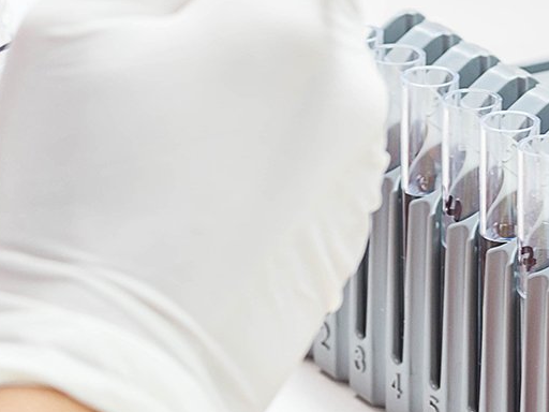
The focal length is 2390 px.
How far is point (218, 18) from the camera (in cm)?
50.6
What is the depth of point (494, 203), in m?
0.609
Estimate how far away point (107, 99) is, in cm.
50.8
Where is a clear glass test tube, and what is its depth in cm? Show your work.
Location: (539, 197)
Edges: (525, 279), (546, 135)
Apparent size = sqrt((546 - 525)^2 + (279 - 135)^2) = 146 px
Physical size ≈ 3.6 cm
Distance from the camera = focal length * physical size / apparent size = 2390 * 3.6 / 146 = 58.9 cm
